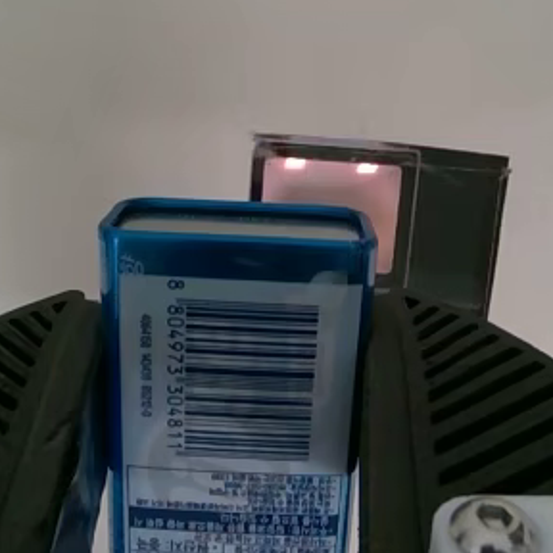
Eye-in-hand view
Input: For a two-finger grasp, how wide is the barcode located at (250, 352)?
A) 0.020 m
B) 0.002 m
C) 0.009 m
D) 0.004 m
Output: A)
Input: Along the viewing direction, how far away is the barcode located at (250, 352)?
A) 0.111 m
B) 0.075 m
Output: A)
